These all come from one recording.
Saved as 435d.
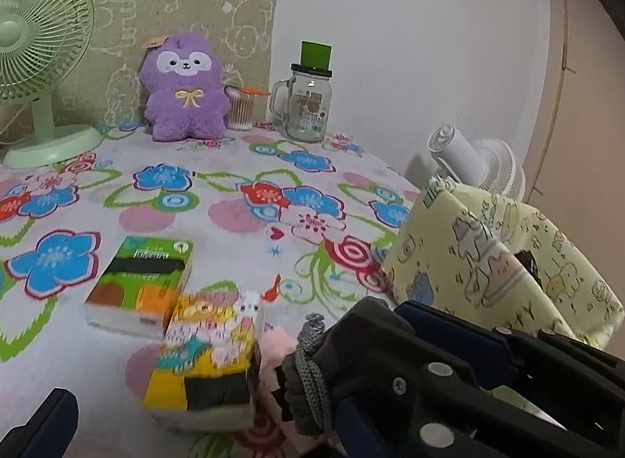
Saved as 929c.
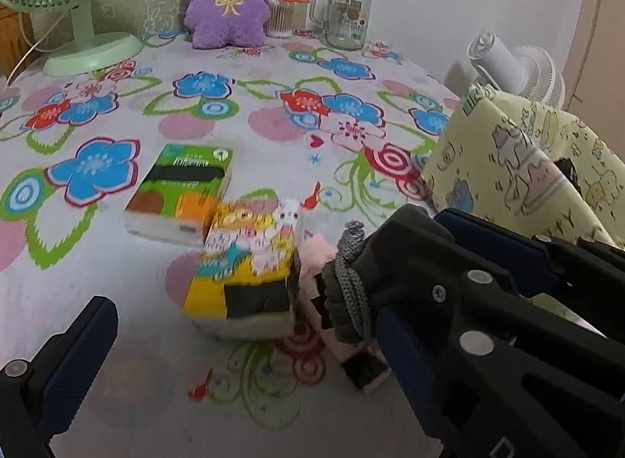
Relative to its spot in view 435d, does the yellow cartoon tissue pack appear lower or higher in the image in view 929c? Higher.
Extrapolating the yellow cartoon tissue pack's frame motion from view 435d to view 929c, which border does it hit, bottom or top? Top.
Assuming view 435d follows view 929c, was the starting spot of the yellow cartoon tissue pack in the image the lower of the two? No.
